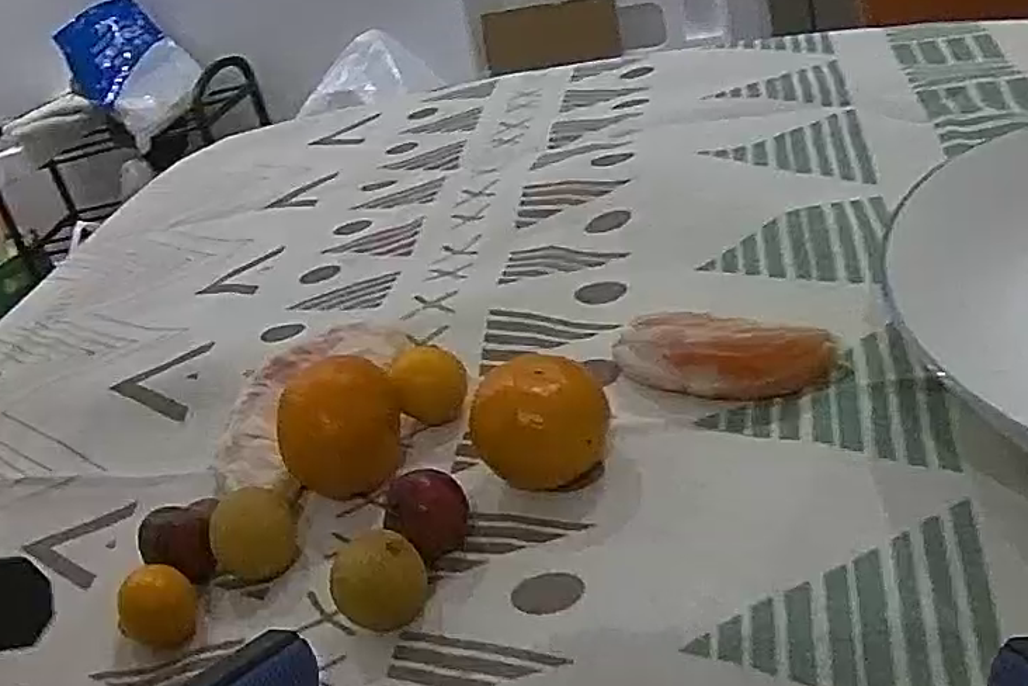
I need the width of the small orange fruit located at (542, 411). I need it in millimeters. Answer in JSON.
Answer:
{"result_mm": 39}
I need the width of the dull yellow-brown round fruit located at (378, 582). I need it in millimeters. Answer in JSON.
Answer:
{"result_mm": 25}
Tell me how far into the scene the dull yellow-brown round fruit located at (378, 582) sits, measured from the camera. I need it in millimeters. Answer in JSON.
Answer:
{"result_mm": 252}
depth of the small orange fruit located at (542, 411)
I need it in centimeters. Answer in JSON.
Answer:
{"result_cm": 28}
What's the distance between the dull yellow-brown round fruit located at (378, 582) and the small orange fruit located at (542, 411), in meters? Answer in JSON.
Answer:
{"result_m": 0.06}
